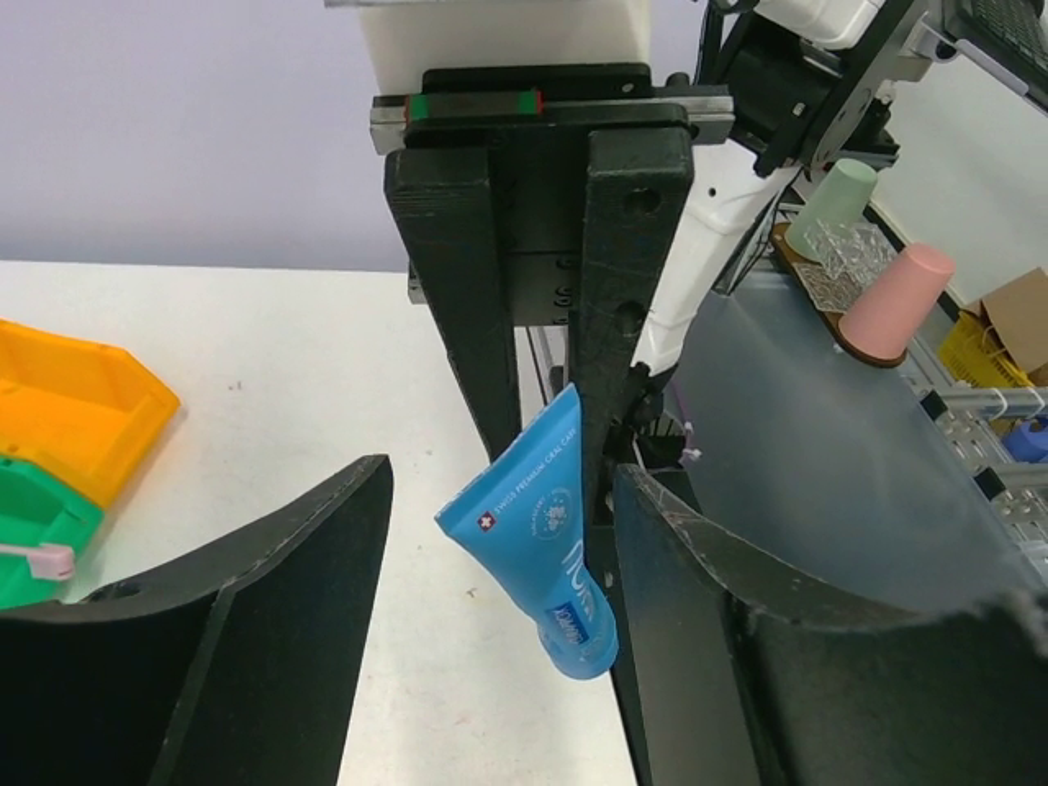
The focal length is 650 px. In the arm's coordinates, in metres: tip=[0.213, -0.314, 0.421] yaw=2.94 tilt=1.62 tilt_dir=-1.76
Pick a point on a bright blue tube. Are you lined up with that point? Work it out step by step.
Bright blue tube: pixel (514, 516)
Going straight down, the gripper lands at: (499, 474)
Error right in the picture ≈ 0.006 m
Error up in the picture ≈ -0.007 m
Picture right, in the arm's axes = (cos(yaw), sin(yaw)) = (cos(2.94), sin(2.94)) = (-0.980, 0.200)
Picture up, in the arm's axes = (-sin(yaw), cos(yaw)) = (-0.200, -0.980)
Move = error right × picture right + error up × picture up = 0.006 × (-0.980, 0.200) + (-0.007) × (-0.200, -0.980) = (-0.004, 0.008) m
New position = tip + move = (0.213, -0.314) + (-0.004, 0.008) = (0.209, -0.306) m
Length of the move = √((-0.004)² + 0.008²) = 0.009 m
Lined up (within 0.02 m)? 0.009 < 0.02, so yes
